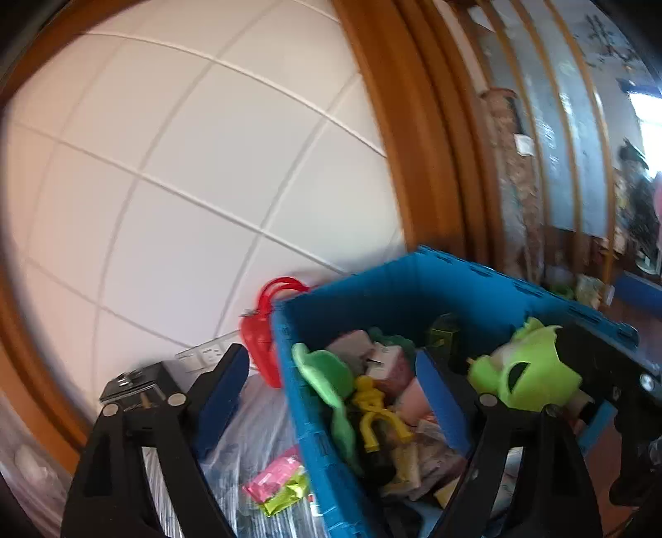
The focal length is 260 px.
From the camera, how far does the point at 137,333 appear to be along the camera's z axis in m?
0.621

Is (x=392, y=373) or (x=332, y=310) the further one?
(x=332, y=310)

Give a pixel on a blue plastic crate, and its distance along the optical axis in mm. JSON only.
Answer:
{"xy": [397, 286], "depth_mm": 631}

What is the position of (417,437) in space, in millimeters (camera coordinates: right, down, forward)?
(101, 182, 244)

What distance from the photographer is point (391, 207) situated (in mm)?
830

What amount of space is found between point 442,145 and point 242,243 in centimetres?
68.6

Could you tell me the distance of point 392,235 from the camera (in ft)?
2.814

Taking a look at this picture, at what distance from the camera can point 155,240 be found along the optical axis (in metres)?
0.591

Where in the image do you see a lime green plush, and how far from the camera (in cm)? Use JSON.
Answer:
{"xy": [526, 373], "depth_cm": 20.1}

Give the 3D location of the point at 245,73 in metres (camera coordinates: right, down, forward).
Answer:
(-0.253, -0.614, 0.544)

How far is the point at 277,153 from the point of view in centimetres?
65.7

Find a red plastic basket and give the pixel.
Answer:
[265, 331]

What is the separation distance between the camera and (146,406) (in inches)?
21.79

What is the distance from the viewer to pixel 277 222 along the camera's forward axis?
2.338 feet

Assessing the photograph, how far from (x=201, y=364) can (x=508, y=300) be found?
84.0cm

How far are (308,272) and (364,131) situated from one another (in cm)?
49.8

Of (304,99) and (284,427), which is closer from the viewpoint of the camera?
(284,427)

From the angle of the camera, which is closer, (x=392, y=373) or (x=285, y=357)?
(x=285, y=357)

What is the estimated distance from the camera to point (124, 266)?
0.567 m

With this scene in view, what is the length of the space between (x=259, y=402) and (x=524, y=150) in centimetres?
142.4
